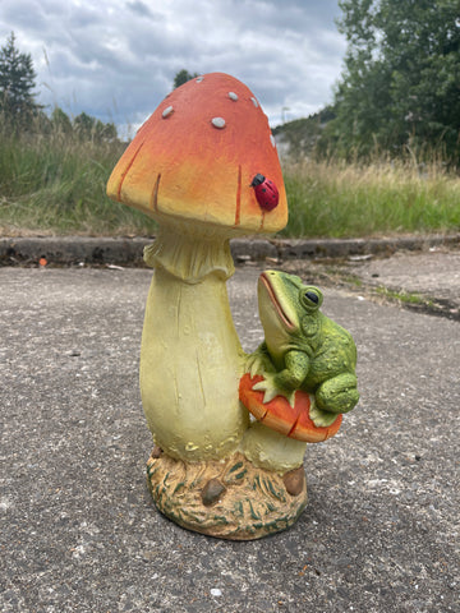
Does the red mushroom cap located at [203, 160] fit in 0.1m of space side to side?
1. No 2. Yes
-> 1
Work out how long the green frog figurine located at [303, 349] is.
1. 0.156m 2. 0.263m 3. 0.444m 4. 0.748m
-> 1
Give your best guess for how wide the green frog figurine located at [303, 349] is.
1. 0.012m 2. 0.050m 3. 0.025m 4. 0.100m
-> 4
